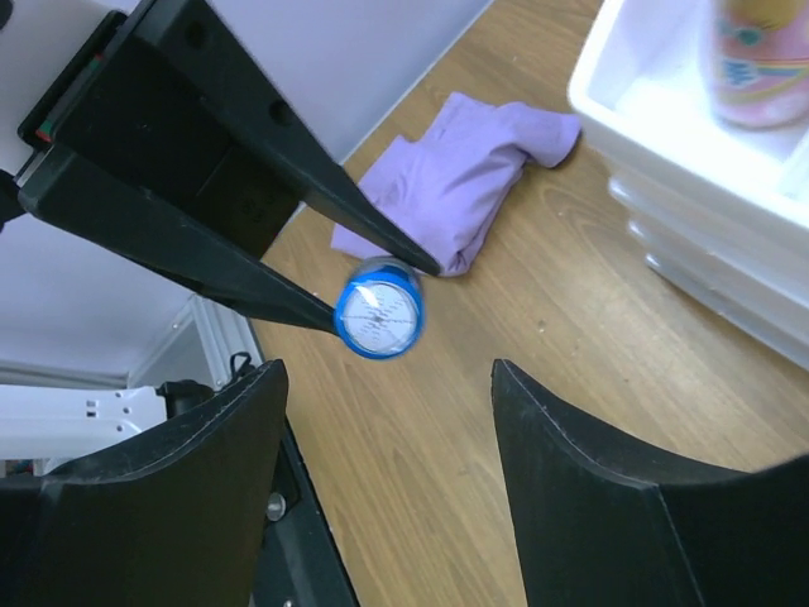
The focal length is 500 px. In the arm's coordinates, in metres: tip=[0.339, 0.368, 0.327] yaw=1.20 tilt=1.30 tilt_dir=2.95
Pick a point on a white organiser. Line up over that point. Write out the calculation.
White organiser: at (714, 192)
Spot straight below the gripper: (611, 451)
Gap right in the image ≈ 0.099 m
Gap up in the image ≈ 0.079 m
Image right, in the arm's axes = (cos(yaw), sin(yaw)) = (cos(1.20), sin(1.20)) = (0.362, 0.932)
Image up, in the arm's axes = (-sin(yaw), cos(yaw)) = (-0.932, 0.362)
Move = gap right × image right + gap up × image up = 0.099 × (0.362, 0.932) + 0.079 × (-0.932, 0.362) = (-0.038, 0.121) m
Target = tip + move = (0.339, 0.368) + (-0.038, 0.121) = (0.301, 0.489) m
Distance to move = √((-0.038)² + 0.121²) = 0.127 m
Lined up before moving (within 0.02 m)? 0.127 ≥ 0.02, so no
